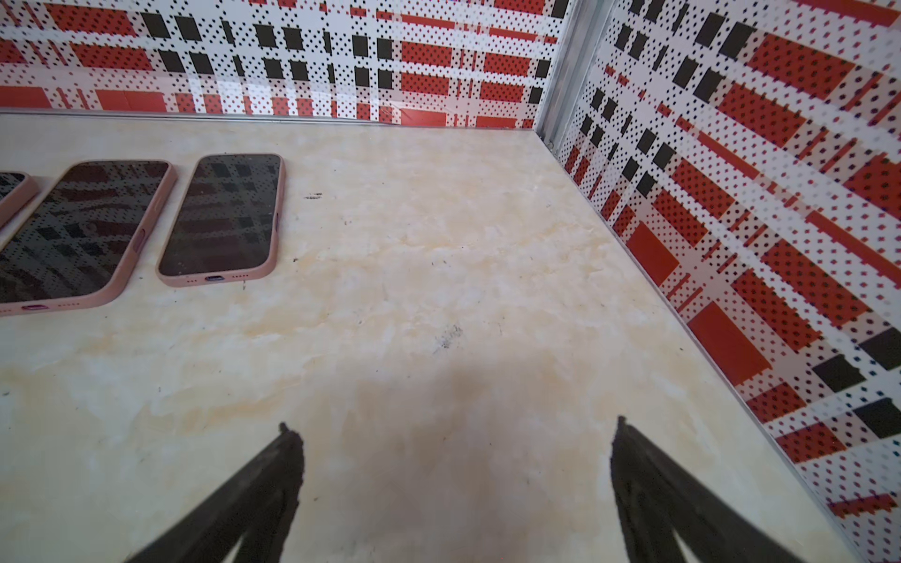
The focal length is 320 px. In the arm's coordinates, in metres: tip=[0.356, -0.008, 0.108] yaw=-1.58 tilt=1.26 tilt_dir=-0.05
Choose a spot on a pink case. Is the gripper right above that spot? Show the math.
Pink case: at (215, 278)
Where the gripper would land: (430, 520)
Error right in the picture ≈ -0.161 m
Error up in the picture ≈ 0.127 m
Picture right, in the arm's axes = (cos(yaw), sin(yaw)) = (cos(-1.58), sin(-1.58)) = (-0.009, -1.000)
Picture up, in the arm's axes = (-sin(yaw), cos(yaw)) = (1.000, -0.009)
Move = error right × picture right + error up × picture up = -0.161 × (-0.009, -1.000) + 0.127 × (1.000, -0.009) = (0.128, 0.160) m
New position = tip + move = (0.356, -0.008) + (0.128, 0.160) = (0.484, 0.152) m
Length of the move = √(0.128² + 0.160²) = 0.205 m
Lined up (within 0.02 m)? 0.205 ≥ 0.02, so no
